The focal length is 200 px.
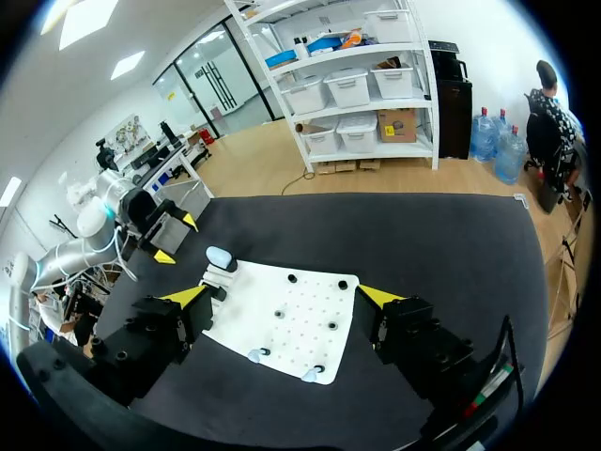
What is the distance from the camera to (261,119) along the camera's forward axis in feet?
11.948

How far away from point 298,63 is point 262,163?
1.446 meters

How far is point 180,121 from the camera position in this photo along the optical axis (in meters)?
4.165

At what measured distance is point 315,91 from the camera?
1196mm

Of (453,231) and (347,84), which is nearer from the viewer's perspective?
(453,231)

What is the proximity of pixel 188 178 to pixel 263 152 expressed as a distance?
1591 millimetres

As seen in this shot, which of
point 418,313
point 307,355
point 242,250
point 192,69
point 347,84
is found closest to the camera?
point 418,313

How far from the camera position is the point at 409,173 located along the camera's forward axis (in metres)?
1.352

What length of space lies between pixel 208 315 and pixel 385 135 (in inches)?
67.53

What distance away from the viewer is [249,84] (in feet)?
9.955

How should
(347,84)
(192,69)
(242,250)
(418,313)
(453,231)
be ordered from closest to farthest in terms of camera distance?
(418,313), (453,231), (242,250), (347,84), (192,69)

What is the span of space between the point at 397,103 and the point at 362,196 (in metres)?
1.166

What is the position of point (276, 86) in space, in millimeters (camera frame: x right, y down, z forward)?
(-93, -995, 1252)

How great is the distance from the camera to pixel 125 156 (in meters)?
3.067

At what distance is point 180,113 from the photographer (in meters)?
3.945

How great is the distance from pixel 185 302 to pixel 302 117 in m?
1.564

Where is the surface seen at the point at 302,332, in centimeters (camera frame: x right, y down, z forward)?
(1.9, 15.3, 23.8)

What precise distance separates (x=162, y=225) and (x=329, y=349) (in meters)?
0.473

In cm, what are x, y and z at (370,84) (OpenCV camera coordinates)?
(65.3, -108.4, 122.1)

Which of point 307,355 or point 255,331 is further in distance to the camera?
point 255,331

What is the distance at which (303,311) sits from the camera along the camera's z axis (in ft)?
0.850

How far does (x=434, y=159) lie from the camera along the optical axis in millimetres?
1208

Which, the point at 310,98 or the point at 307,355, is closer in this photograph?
the point at 307,355
